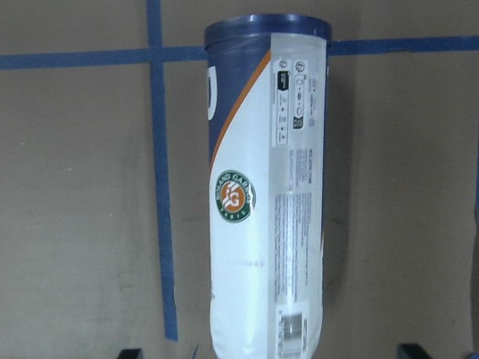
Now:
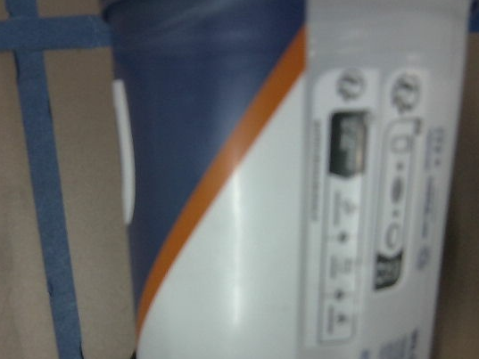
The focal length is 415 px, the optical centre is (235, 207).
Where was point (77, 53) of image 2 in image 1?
[178, 63]
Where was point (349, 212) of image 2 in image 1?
[284, 101]
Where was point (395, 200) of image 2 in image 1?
[299, 99]
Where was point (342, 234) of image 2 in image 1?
[282, 108]
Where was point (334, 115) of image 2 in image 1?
[278, 72]
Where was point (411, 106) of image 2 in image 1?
[302, 70]
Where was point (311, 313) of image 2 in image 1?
[273, 135]
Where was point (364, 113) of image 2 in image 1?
[287, 72]
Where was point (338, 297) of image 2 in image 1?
[281, 129]
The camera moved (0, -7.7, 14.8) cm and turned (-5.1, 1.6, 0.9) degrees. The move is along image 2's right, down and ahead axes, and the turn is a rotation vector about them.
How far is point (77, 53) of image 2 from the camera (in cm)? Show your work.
Same point in image 1: (178, 63)
Lens distortion: small
Without the rotation = (178, 63) rotated by (5.1, -1.6, -0.9) degrees = (161, 20)
Disparity in x = 161 − 77 = 84 px
Pixels from centre = 161 − 235 = -74 px
Depth = (focal length × move right − pixels from centre × move ahead) / disparity = (415 × 0 − (-74) × 14.8) / 84 = (0 − (-1095.2)) / 84 = 1095.2 / 84 = 13.0 cm
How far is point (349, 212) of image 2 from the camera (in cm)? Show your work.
Same point in image 1: (284, 101)
Lens distortion: small
Without the rotation = (284, 101) rotated by (5.1, -1.6, -0.9) degrees = (271, 60)
Disparity in y = 60 − 212 = -152 px
Pixels from centre = 60 − 207 = -147 px
Depth = (focal length × move down − pixels from centre × move ahead) / disparity = (415 × (-7.7) − (-147) × 14.8) / (-152) = (-3195.5 − (-2175.6)) / (-152) = -1019.9 / (-152) = 6.7 cm
